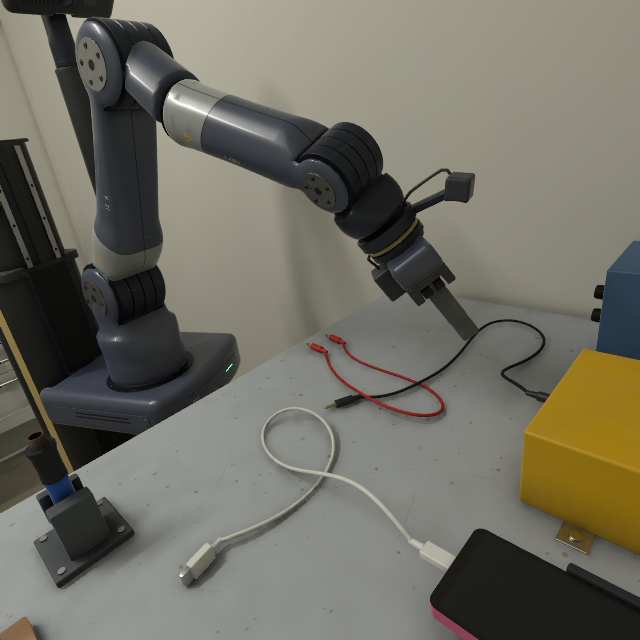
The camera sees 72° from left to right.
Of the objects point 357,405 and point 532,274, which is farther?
point 532,274

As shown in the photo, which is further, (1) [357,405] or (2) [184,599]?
(1) [357,405]

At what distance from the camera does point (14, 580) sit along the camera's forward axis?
390mm

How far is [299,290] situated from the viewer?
1212 mm

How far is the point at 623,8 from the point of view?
21.73 inches

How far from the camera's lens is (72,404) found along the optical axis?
0.802 meters

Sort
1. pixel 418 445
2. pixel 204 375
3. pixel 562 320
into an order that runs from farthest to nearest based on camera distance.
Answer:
pixel 204 375, pixel 562 320, pixel 418 445

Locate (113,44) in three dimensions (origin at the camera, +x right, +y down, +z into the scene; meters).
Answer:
(-0.237, -0.316, 0.499)

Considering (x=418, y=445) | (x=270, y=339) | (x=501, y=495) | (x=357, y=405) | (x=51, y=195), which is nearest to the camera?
(x=501, y=495)

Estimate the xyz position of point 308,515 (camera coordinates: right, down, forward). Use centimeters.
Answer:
(-1.1, 18.6, 41.4)

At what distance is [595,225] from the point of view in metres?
0.663

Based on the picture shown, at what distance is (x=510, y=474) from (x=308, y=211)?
2.619ft

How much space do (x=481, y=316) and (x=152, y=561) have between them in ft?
2.002

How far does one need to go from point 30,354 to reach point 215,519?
61.2 centimetres

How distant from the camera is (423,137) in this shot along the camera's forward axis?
79.8cm

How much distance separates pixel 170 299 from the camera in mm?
1822

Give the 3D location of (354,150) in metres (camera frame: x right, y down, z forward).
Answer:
(0.032, -0.159, 0.409)

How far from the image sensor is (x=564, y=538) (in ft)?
1.169

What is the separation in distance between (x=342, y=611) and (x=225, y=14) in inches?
46.63

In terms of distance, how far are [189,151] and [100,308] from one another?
2.509ft

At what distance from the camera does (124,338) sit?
0.755 metres

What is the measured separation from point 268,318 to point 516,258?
79.7 cm

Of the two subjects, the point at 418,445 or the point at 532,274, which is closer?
the point at 418,445
